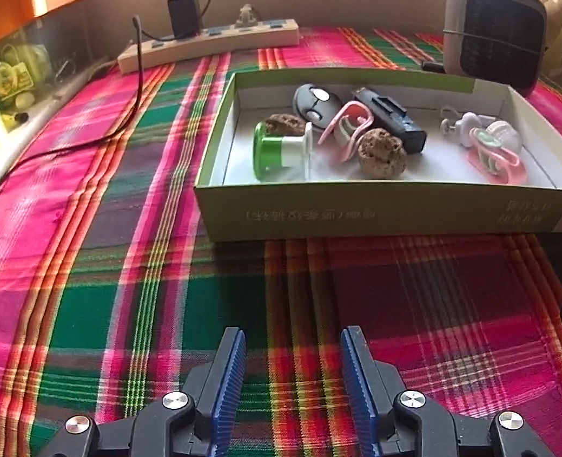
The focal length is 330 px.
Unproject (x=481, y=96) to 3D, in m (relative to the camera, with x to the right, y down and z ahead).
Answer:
(0.173, -0.119, 0.237)

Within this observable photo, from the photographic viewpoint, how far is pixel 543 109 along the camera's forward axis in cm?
28.5

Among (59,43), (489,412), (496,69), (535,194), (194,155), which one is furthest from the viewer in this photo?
(59,43)

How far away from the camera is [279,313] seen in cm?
13.8

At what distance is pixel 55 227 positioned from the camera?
0.617ft

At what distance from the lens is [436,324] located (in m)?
0.128

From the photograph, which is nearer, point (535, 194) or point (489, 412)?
point (489, 412)

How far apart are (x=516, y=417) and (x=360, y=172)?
0.521ft

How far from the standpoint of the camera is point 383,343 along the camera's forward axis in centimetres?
12.5

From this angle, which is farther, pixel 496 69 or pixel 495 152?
pixel 496 69

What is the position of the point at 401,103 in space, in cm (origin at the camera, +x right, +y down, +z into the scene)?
(9.8, -10.5, 25.0)

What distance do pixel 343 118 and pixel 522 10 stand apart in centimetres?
25.3

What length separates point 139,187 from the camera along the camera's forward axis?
20.7 centimetres

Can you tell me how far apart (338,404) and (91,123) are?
12.96 inches

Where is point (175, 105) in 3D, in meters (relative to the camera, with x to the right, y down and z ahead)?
(-0.099, -0.117, 0.289)

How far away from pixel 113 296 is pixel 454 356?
15.9cm

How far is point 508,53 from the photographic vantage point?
251 mm

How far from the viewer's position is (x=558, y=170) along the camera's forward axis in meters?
0.178

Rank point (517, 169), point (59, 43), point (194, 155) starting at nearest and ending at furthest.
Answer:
point (517, 169)
point (194, 155)
point (59, 43)

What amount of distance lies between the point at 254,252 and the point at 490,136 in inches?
6.83

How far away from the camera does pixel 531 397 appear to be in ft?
0.320

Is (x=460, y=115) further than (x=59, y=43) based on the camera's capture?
No
